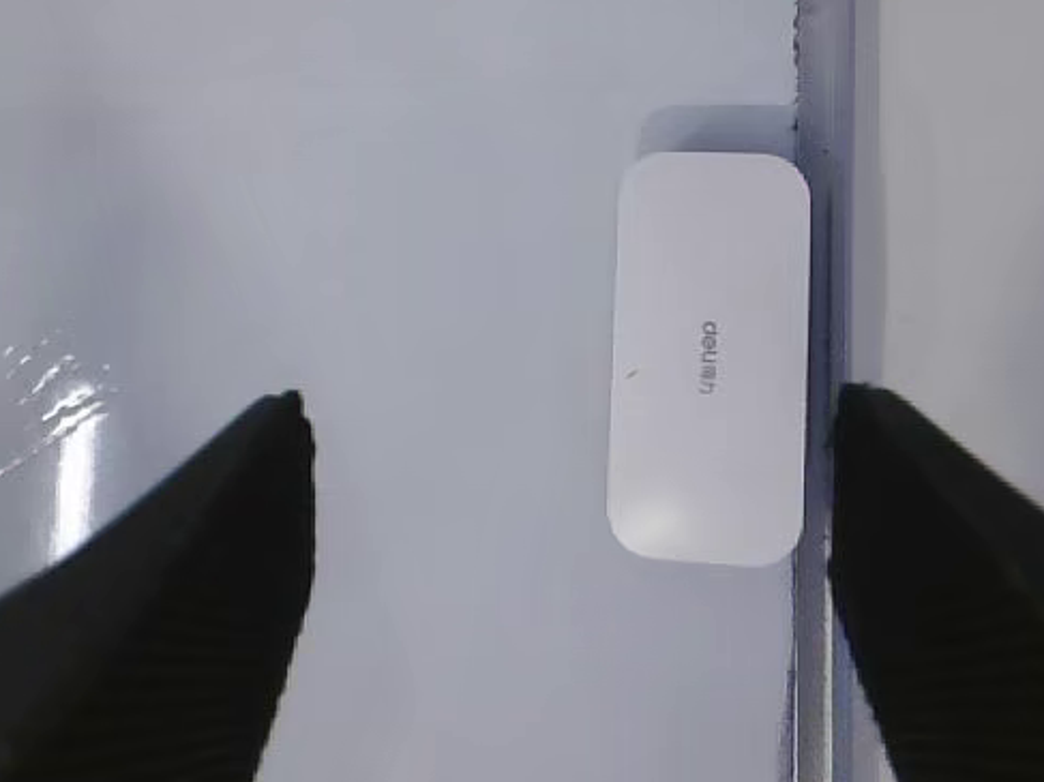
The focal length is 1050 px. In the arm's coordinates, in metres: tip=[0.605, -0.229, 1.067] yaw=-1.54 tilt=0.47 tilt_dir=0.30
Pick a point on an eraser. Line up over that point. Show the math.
Eraser: pixel (712, 361)
Spot straight below the gripper: (644, 330)
Gap right in the picture ≈ 0.022 m
Gap up in the picture ≈ -0.009 m
Picture right, in the arm's axes = (cos(yaw), sin(yaw)) = (cos(-1.54), sin(-1.54)) = (0.031, -1.000)
Picture up, in the arm's axes = (-sin(yaw), cos(yaw)) = (1.000, 0.031)
Move = gap right × picture right + gap up × picture up = 0.022 × (0.031, -1.000) + (-0.009) × (1.000, 0.031) = (-0.008, -0.022) m
New position = tip + move = (0.605, -0.229) + (-0.008, -0.022) = (0.597, -0.251) m
Length of the move = √((-0.008)² + (-0.022)²) = 0.023 m
Lined up to begin with (within 0.02 m)? 0.023 ≥ 0.02, so no
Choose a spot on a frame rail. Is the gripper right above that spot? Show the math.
Frame rail: pixel (824, 84)
Spot straight below the gripper: (644, 330)
Gap right in the picture ≈ 0.061 m
Gap up in the picture ≈ 0.083 m
Picture right, in the arm's axes = (cos(yaw), sin(yaw)) = (cos(-1.54), sin(-1.54)) = (0.031, -1.000)
Picture up, in the arm's axes = (-sin(yaw), cos(yaw)) = (1.000, 0.031)
Move = gap right × picture right + gap up × picture up = 0.061 × (0.031, -1.000) + 0.083 × (1.000, 0.031) = (0.085, -0.058) m
New position = tip + move = (0.605, -0.229) + (0.085, -0.058) = (0.690, -0.287) m
Length of the move = √(0.085² + (-0.058)²) = 0.103 m
Lined up (within 0.02 m)? 0.103 ≥ 0.02, so no
